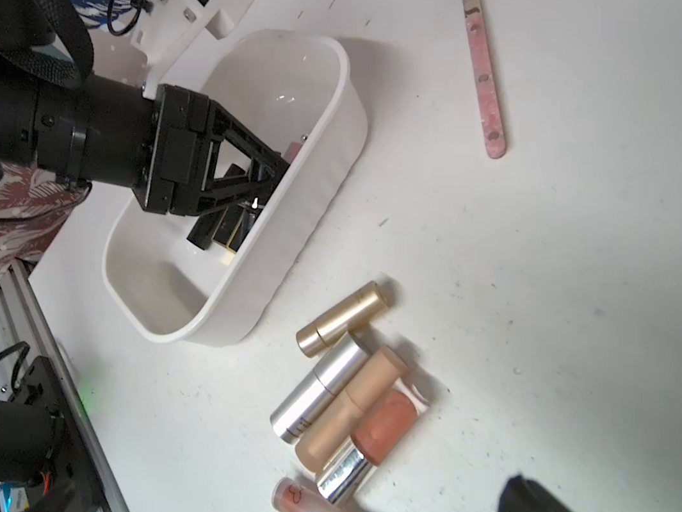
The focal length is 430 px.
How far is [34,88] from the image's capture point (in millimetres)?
201

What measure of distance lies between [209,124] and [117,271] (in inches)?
7.07

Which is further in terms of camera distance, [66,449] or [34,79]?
[66,449]

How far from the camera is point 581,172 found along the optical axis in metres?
0.27

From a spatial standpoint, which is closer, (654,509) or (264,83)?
(654,509)

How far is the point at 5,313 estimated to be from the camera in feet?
1.74

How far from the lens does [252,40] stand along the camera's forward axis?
1.192ft

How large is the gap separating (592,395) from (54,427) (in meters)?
0.43

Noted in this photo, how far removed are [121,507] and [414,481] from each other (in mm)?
243

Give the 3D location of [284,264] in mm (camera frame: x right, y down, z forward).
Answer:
(-44, 6, 320)

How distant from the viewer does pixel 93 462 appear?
0.36 metres

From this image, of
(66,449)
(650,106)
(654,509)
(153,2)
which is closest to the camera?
(654,509)

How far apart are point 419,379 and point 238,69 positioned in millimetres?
291

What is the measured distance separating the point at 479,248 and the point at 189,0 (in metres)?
0.22

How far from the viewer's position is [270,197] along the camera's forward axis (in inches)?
11.04

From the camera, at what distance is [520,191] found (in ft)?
0.91

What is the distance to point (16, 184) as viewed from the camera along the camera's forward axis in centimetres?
54.7

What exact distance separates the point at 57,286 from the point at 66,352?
101 millimetres

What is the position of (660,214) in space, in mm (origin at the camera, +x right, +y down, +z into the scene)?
(160, -20, 241)

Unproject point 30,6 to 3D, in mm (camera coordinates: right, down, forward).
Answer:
(-143, -106, 181)

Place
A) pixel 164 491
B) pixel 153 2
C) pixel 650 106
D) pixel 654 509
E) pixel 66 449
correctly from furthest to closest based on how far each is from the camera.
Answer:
pixel 66 449 > pixel 164 491 > pixel 650 106 > pixel 153 2 > pixel 654 509

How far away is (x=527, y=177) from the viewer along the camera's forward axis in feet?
0.92

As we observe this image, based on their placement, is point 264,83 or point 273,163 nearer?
point 273,163
